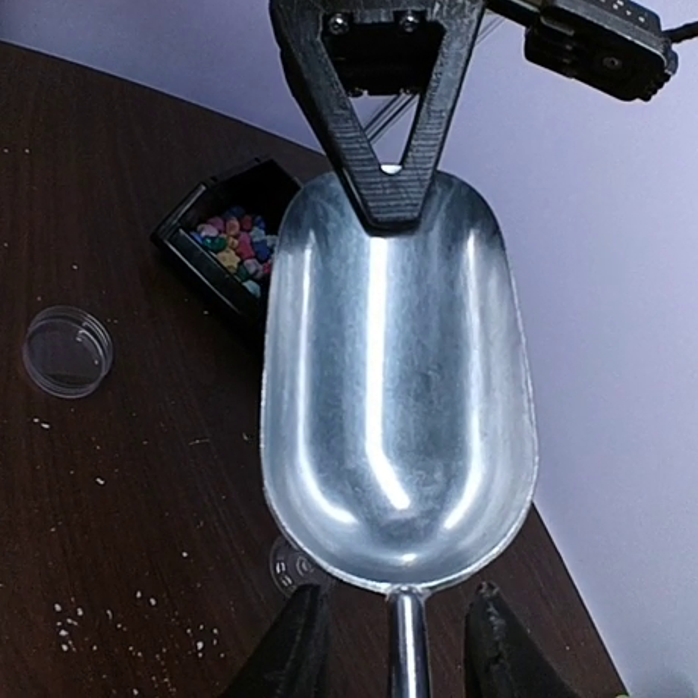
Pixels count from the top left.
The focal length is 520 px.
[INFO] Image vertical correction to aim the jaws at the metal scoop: Up.
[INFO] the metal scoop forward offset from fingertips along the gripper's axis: 0.035 meters.
